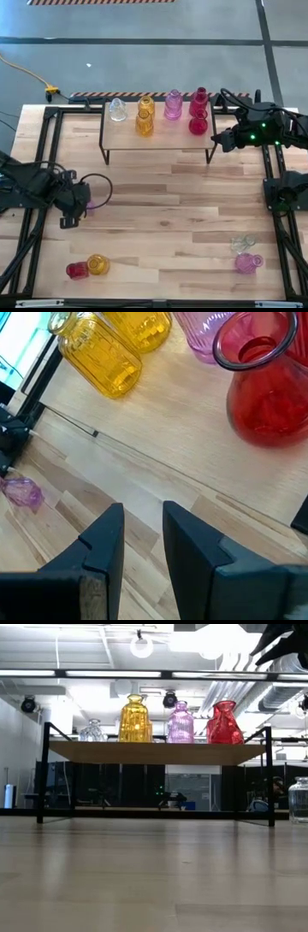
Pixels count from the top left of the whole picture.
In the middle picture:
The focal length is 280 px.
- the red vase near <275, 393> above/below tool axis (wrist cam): 4 cm up
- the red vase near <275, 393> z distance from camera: 17 cm
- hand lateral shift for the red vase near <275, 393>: 9 cm to the right
